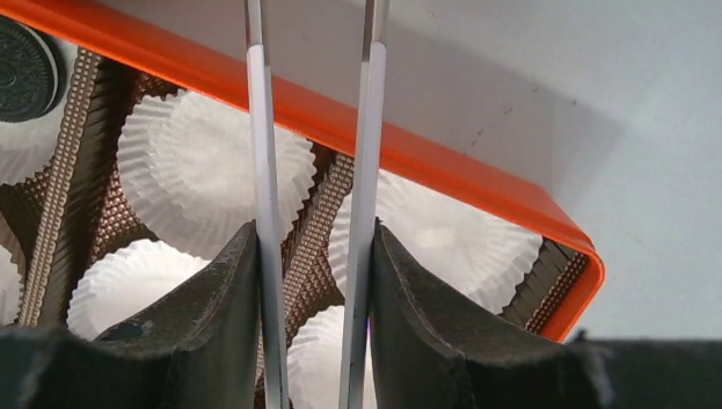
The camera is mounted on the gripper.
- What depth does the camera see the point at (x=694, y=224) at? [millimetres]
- About 255 mm.
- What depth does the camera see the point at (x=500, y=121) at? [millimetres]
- About 232 mm.
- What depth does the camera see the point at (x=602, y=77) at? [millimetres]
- About 225 mm.
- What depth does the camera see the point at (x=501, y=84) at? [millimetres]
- About 226 mm.
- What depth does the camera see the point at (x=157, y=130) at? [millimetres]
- About 220 mm.
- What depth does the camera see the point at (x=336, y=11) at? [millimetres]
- About 211 mm.
